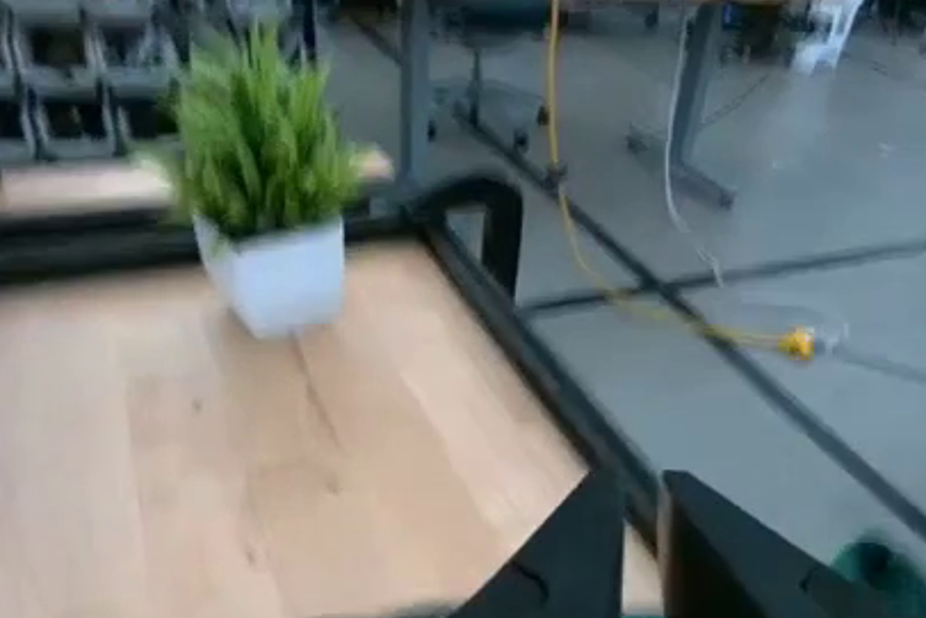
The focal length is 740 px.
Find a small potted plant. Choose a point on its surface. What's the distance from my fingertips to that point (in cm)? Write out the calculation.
Where the fingertips would meet: pixel (633, 498), depth ~ 10.9 cm
Small potted plant: pixel (263, 174), depth ~ 38.5 cm
Ahead = object depth - fingertip depth = 38.5 - 10.9 = 27.6 cm
Right of the fingertips ~ -16.8 cm
Down from the fingertips ~ -12.3 cm
Distance = sqrt(ahead**2 + right**2 + down**2) = sqrt(27.6**2 + (-16.8)**2 + (-12.3)**2) = 34.6 cm
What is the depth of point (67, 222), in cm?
49.1
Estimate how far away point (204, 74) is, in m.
0.38
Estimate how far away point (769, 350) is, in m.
2.13
